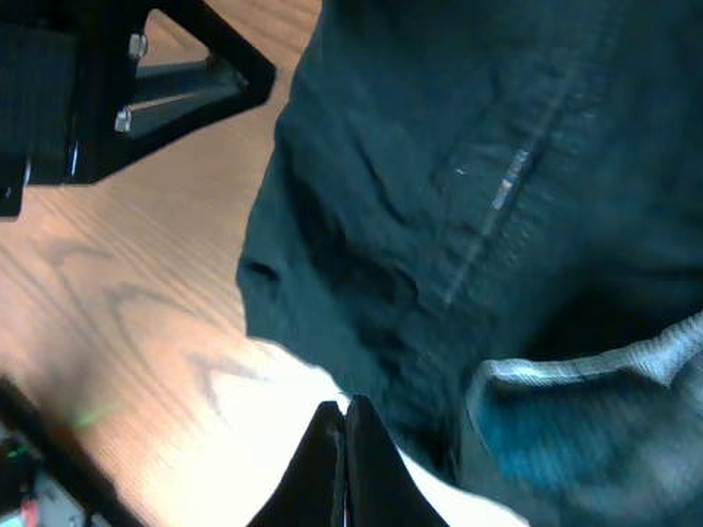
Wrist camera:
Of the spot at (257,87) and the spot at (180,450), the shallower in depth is the spot at (257,87).
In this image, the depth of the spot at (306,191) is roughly 30.2 centimeters.
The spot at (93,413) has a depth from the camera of 42.5 centimeters.
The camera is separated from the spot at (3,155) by 11.7 centimeters.
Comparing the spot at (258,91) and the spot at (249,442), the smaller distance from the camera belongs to the spot at (258,91).
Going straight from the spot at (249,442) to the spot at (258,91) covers 26.0 centimeters.
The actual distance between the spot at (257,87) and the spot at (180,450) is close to 31.1 centimeters.
